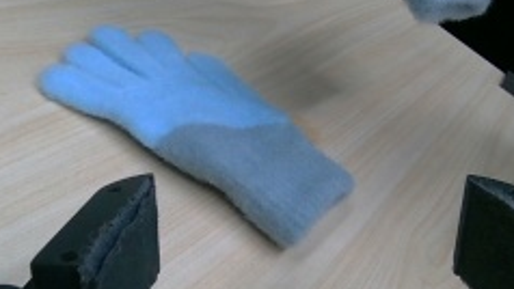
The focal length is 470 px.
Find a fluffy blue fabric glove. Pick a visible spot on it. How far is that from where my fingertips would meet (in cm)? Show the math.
Where the fingertips would meet: pixel (307, 208), depth ≈ 11.4 cm
Fluffy blue fabric glove: pixel (167, 93), depth ≈ 20.0 cm
Forward = object depth − fingertip depth = 20.0 − 11.4 = 8.6 cm
Right of the fingertips ≈ -5.3 cm
Down from the fingertips ≈ -4.3 cm
Total distance = √(forward² + right² + down²) = √(8.6² + (-5.3)² + (-4.3)²) = 11.0 cm
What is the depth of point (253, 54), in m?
0.273
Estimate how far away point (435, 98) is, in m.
0.337
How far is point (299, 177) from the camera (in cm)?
18.9
